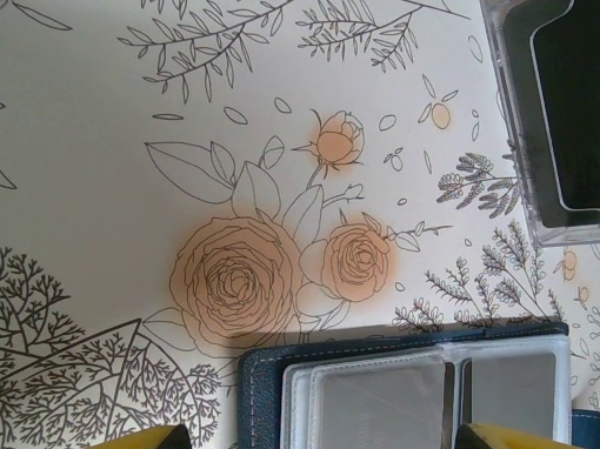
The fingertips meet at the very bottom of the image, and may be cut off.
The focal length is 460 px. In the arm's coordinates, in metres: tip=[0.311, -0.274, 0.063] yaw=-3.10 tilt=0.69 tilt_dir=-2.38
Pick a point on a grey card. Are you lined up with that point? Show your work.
Grey card: at (380, 415)
Going straight down, the gripper lands at: (248, 400)
Gap right in the image ≈ 0.042 m
Gap up in the image ≈ -0.011 m
Image right, in the arm's axes = (cos(yaw), sin(yaw)) = (cos(-3.10), sin(-3.10)) = (-0.999, -0.042)
Image up, in the arm's axes = (-sin(yaw), cos(yaw)) = (0.042, -0.999)
Move = gap right · image right + gap up · image up = 0.042 · (-0.999, -0.042) + (-0.011) · (0.042, -0.999) = (-0.042, 0.009) m
New position = tip + move = (0.311, -0.274) + (-0.042, 0.009) = (0.269, -0.265) m
Length of the move = √((-0.042)² + 0.009²) = 0.043 m
Lined up (within 0.02 m)? 0.043 ≥ 0.02, so no
